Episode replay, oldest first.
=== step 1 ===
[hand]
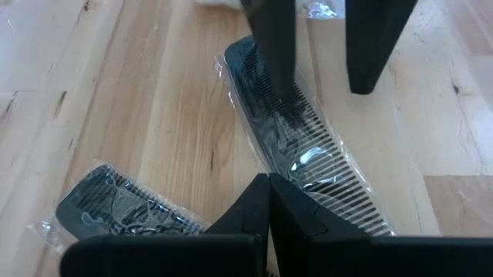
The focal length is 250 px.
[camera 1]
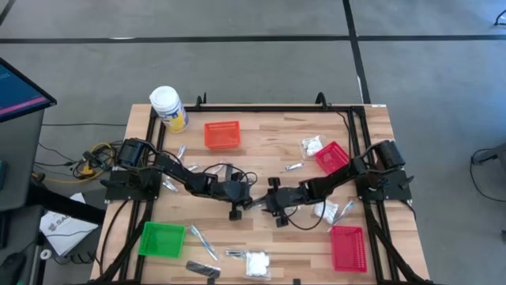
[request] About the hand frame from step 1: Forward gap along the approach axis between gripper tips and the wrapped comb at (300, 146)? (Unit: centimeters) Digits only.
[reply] 1.4
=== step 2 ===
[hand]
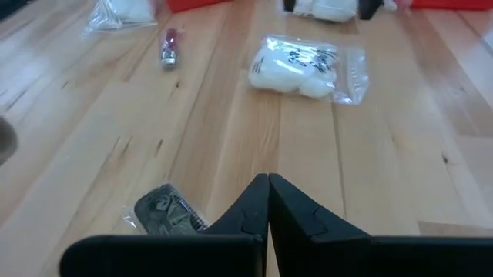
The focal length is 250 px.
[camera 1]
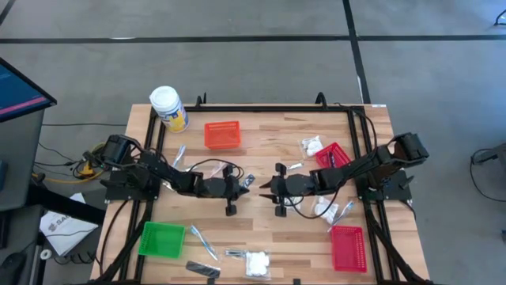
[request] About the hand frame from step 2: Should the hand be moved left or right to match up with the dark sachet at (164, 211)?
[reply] left
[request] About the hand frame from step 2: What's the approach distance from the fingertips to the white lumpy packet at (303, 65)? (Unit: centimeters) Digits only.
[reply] 14.1
